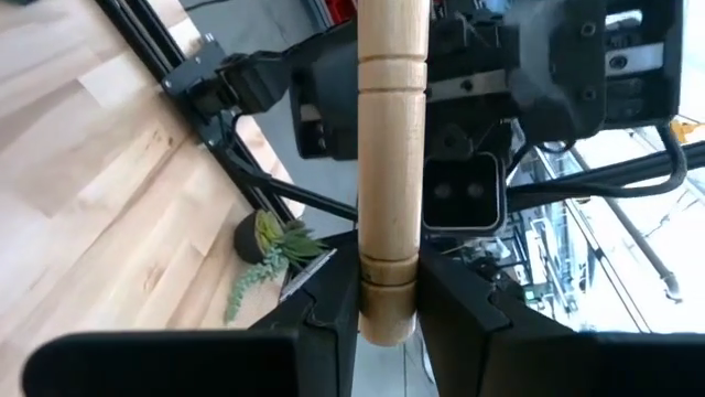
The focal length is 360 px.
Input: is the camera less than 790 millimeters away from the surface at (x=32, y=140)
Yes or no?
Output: yes
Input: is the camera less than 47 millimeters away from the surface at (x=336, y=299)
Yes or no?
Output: no
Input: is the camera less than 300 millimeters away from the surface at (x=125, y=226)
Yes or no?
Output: no
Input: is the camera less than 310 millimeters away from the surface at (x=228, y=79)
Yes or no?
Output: no
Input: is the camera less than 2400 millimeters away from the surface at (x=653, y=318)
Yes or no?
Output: no
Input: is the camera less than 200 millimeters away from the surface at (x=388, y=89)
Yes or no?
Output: yes
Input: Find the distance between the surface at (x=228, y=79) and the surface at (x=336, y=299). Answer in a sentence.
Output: The straight-line distance between the surface at (x=228, y=79) and the surface at (x=336, y=299) is 544 millimeters.
